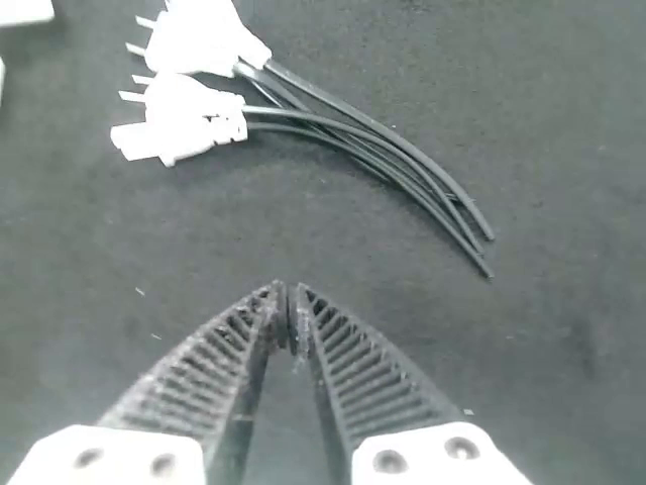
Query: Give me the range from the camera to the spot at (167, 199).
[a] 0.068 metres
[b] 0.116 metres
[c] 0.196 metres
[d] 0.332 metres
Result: c
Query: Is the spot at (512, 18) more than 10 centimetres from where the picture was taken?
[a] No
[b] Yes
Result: b
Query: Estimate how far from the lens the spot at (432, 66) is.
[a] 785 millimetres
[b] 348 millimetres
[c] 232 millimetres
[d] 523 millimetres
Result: c
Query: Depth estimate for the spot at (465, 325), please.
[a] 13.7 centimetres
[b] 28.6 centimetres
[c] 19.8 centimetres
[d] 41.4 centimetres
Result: c
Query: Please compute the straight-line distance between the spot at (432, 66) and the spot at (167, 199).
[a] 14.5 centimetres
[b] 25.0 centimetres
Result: a
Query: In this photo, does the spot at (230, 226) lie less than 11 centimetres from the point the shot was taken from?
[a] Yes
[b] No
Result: b
